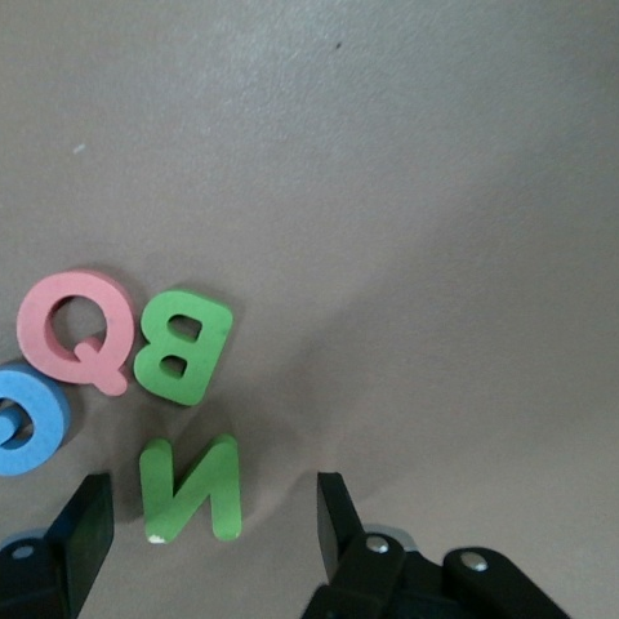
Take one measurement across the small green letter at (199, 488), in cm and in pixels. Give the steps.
Actual size ~ 2.9 cm
Opposite edges: (142, 492), (239, 486)
Size in the image = sqrt((239 - 142)**2 + (492 - 486)**2) = 97 px
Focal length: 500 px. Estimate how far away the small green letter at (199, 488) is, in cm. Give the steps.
Distance from the camera = focal length * actual size / size in the image = 500 * 2.9 / 97 = 14.9 cm
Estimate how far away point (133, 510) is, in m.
0.16
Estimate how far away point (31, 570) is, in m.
0.10
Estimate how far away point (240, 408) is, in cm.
15.6
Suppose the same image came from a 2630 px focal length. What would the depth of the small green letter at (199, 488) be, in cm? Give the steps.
Distance from the camera = focal length * actual size / size in the image = 2630 * 2.9 / 97 = 78.6 cm
